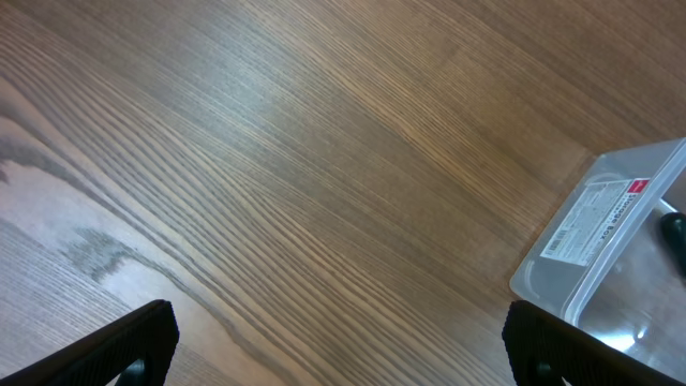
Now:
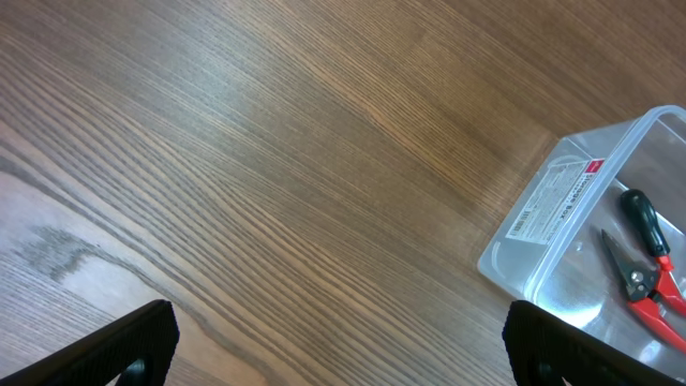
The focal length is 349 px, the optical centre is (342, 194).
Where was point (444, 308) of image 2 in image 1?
[472, 326]
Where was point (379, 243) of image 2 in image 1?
[408, 258]
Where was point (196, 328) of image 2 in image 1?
[224, 334]
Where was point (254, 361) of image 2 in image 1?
[279, 371]
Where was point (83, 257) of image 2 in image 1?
[121, 260]
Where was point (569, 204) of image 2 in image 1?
[610, 224]
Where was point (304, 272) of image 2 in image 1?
[332, 284]
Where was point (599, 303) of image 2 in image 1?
[641, 331]
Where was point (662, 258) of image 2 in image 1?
out of view
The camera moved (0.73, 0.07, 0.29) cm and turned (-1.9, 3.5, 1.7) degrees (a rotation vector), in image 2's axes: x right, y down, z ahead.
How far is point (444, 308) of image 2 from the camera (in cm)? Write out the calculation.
Match in image 1: (472, 326)
Lens distortion: small
With the camera's turn undone = (472, 326) rotated by (1.9, -3.5, -1.7) degrees = (450, 307)
Disparity in x = 450 − 444 = 6 px, too small to triangulate
Depth by eye ≈ 33.4 cm
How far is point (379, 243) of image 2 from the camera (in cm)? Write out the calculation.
Match in image 1: (408, 258)
Lens distortion: small
With the camera's turn undone = (408, 258) rotated by (1.9, -3.5, -1.7) degrees = (388, 244)
Disparity in x = 388 − 379 = 9 px, too small to triangulate
Depth by eye ≈ 32.4 cm
